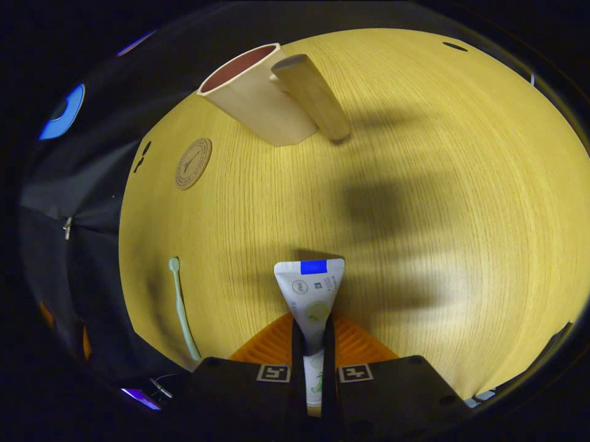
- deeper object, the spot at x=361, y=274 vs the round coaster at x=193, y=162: the round coaster at x=193, y=162
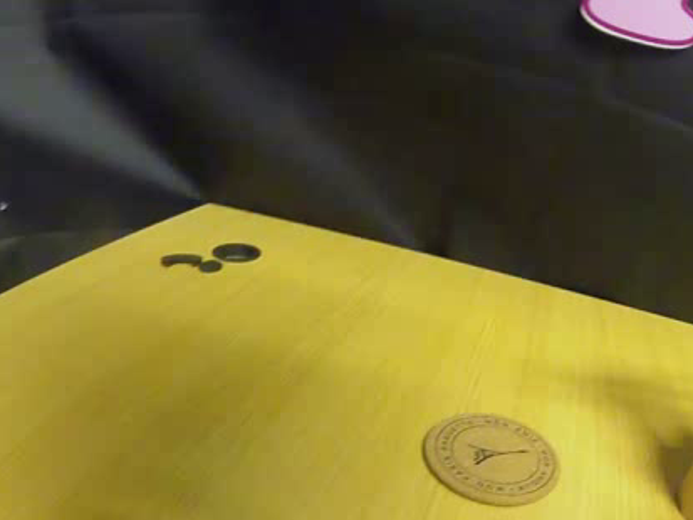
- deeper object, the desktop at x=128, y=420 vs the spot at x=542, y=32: the spot at x=542, y=32
